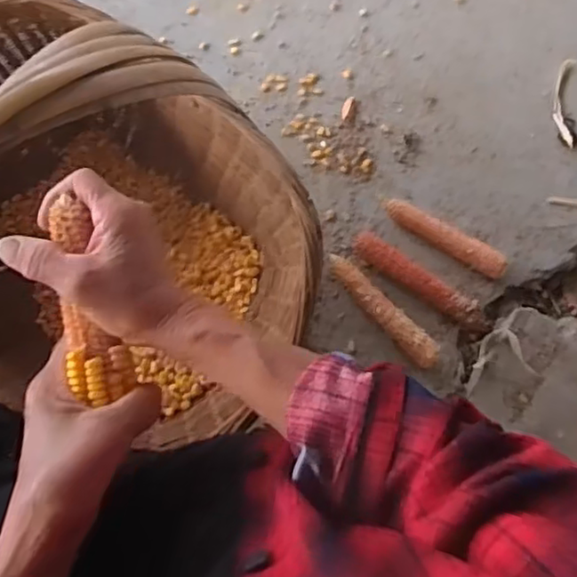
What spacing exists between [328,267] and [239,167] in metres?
0.187

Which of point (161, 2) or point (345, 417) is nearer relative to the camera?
point (345, 417)

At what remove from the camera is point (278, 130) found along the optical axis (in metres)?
0.927

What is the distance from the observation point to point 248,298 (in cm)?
80.8

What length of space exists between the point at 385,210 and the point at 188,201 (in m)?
0.277

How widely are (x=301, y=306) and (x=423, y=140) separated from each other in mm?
431

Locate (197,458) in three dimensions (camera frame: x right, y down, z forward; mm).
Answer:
(-60, 109, 464)

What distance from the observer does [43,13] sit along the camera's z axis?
72.4cm

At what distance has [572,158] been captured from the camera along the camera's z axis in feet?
3.101

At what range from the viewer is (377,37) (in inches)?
37.84

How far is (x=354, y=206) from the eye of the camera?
0.909 metres

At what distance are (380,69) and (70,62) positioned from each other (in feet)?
1.900

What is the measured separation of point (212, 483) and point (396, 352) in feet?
1.421

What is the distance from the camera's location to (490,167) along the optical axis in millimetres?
931

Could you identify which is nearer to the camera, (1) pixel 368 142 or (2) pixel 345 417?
(2) pixel 345 417

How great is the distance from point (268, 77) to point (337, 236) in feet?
0.897

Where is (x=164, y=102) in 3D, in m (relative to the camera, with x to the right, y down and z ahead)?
(-0.152, -0.229, 0.761)

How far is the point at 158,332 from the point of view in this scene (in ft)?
1.296

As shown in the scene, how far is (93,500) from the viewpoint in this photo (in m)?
0.391

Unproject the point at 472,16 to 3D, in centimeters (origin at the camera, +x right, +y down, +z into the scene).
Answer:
(30.0, -44.2, 97.3)
